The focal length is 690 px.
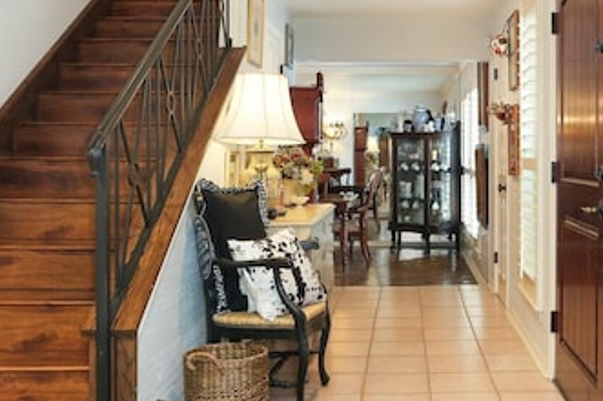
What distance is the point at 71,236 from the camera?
3.44 meters

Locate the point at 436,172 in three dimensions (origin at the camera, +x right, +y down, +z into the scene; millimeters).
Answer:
(1761, -367, 8850)

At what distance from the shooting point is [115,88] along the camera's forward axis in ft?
14.0

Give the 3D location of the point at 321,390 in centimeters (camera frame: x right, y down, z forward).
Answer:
(11, 95, 353)

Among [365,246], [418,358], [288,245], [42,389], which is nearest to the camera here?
[42,389]

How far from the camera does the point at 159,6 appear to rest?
4967 mm

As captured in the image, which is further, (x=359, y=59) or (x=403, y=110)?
(x=403, y=110)

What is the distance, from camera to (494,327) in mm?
4613

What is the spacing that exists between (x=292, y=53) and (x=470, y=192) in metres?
2.92

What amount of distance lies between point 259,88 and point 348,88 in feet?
27.3

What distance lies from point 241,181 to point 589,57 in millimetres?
2451

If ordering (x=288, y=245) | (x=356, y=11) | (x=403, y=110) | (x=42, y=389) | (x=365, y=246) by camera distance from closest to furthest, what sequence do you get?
(x=42, y=389)
(x=288, y=245)
(x=356, y=11)
(x=365, y=246)
(x=403, y=110)

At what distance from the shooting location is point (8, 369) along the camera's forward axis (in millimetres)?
2715

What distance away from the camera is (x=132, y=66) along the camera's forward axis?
4.37 metres

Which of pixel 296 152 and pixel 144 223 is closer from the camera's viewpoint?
pixel 144 223

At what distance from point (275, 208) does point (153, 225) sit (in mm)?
1340

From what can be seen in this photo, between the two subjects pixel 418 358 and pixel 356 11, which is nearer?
pixel 418 358

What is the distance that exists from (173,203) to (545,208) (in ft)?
6.06

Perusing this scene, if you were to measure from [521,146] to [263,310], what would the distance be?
203 centimetres

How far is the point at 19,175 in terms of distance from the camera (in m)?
3.74

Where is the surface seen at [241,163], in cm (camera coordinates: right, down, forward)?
(-38, -25, 460)

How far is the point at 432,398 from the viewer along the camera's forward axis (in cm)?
332

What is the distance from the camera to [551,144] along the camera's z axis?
3.38 metres
